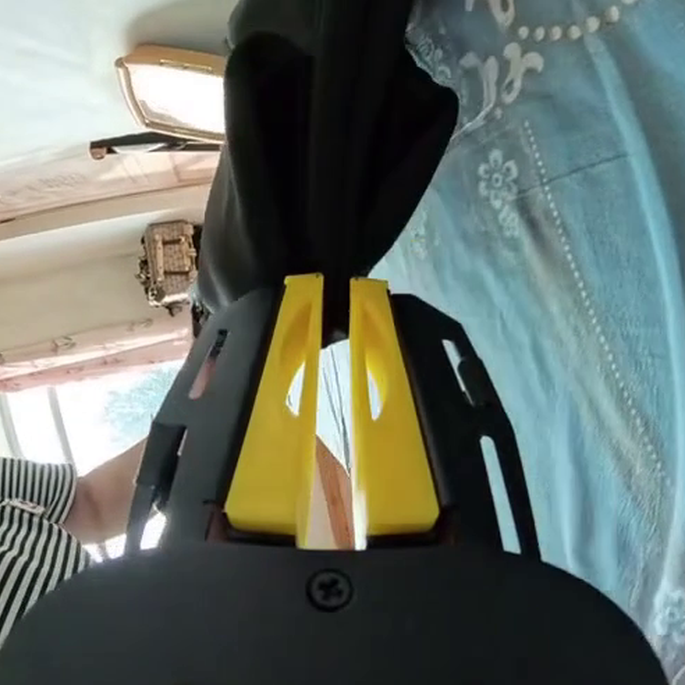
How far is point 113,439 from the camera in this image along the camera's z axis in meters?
4.549

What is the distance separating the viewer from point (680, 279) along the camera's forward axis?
162 mm

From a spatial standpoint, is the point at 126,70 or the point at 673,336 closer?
the point at 673,336

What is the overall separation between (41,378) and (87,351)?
0.768m

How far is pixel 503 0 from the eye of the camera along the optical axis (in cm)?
20.4

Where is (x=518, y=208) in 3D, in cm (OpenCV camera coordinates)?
(13.6, -10.0, 27.0)

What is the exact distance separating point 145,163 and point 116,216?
891 millimetres

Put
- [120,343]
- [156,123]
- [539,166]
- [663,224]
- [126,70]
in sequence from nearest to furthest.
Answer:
[663,224] → [539,166] → [126,70] → [156,123] → [120,343]

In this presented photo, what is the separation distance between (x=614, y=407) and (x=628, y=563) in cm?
12.6

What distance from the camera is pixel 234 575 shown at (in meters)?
0.051

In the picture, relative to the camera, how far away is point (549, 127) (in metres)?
0.217

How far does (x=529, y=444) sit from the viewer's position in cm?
31.6

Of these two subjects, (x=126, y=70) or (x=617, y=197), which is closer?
(x=617, y=197)

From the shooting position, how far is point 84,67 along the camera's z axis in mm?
919

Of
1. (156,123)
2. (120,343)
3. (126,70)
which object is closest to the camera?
(126,70)

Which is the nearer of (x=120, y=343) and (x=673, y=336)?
(x=673, y=336)

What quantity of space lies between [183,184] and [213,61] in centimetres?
210.9

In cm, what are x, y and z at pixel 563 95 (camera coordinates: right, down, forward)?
(14.5, -15.4, 19.6)

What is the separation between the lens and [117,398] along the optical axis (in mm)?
4481

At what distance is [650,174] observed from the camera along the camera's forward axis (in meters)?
0.161

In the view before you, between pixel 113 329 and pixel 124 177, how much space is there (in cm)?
246.8

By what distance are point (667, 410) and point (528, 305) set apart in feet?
0.438

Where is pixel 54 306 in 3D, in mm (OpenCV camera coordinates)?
(-3451, -330, 3942)
